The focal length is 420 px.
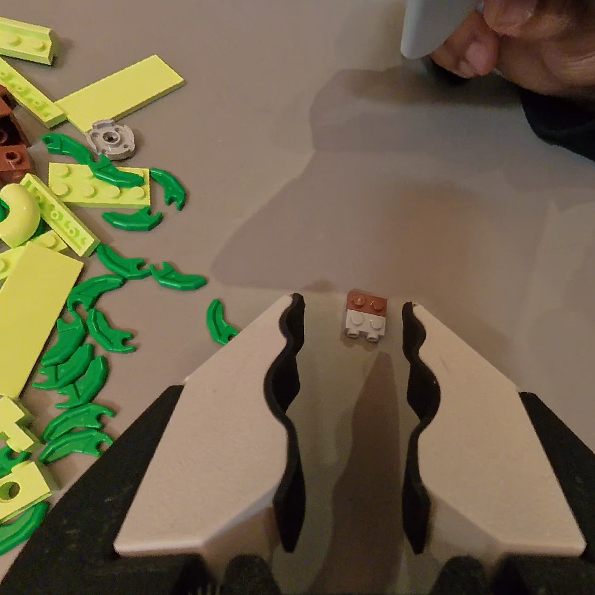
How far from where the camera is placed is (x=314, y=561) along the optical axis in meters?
0.13

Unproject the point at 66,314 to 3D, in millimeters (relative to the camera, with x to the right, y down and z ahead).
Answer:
(-74, 7, 152)

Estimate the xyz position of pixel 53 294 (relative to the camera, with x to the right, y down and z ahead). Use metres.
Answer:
(-0.076, 0.001, 0.150)

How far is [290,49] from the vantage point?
0.22m

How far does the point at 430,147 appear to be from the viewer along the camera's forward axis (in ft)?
0.71

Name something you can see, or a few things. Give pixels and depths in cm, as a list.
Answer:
- small grey-and-brown brick assembly (366, 315): 16.2 cm

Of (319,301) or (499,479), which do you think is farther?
(319,301)

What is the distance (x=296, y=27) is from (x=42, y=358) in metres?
0.20

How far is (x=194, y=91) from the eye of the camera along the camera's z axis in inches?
7.94

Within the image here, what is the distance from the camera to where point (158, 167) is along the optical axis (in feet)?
0.60

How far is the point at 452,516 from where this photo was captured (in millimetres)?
61

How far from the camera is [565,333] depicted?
0.596ft

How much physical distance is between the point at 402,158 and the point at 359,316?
0.09 meters

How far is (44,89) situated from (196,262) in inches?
3.53

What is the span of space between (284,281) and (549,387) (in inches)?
4.93

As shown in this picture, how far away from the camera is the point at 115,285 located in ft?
0.51
